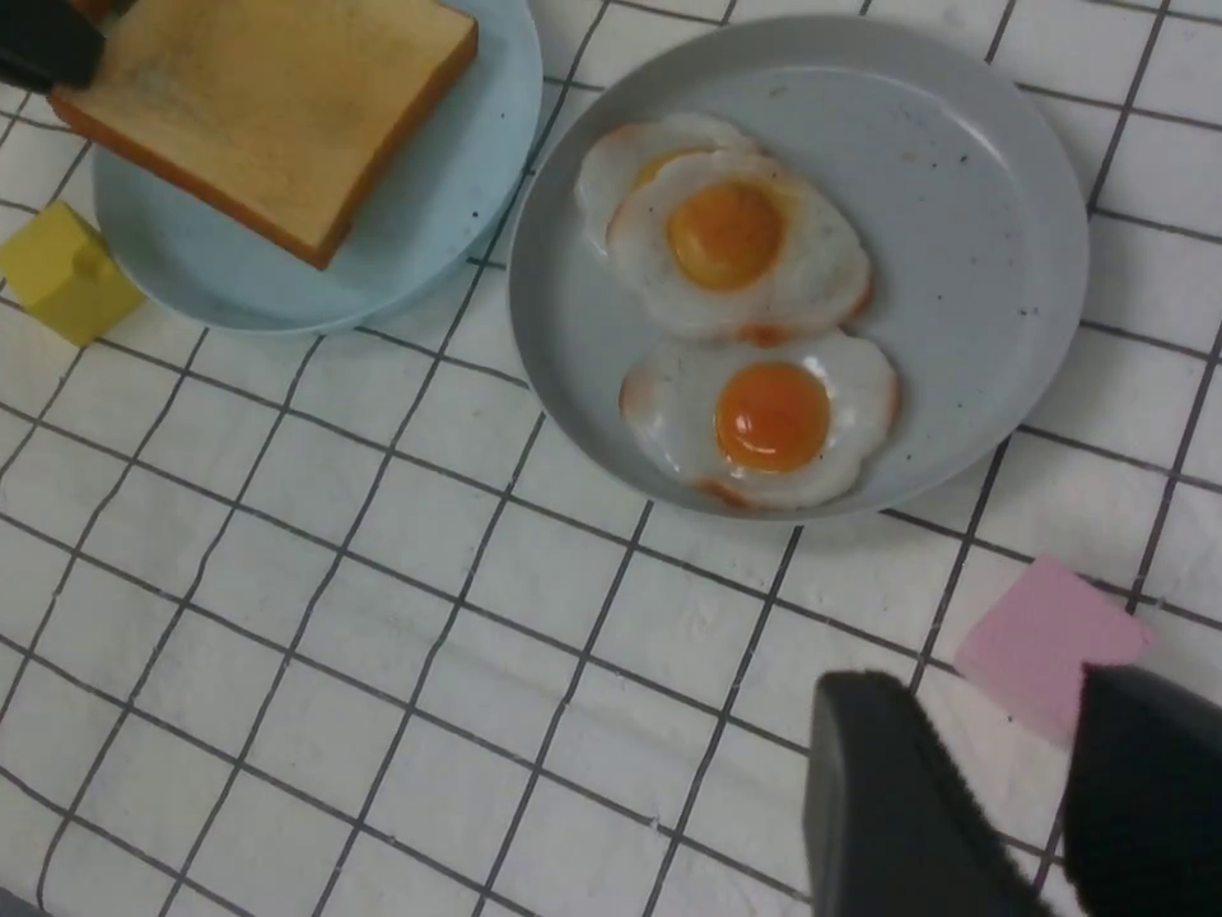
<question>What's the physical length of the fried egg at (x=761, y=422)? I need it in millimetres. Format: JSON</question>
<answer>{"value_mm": 84}</answer>
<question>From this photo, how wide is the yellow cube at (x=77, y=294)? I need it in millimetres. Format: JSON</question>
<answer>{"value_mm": 38}</answer>
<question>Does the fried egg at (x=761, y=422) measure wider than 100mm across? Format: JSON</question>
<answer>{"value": false}</answer>
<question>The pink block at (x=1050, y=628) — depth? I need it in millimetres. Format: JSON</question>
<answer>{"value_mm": 312}</answer>
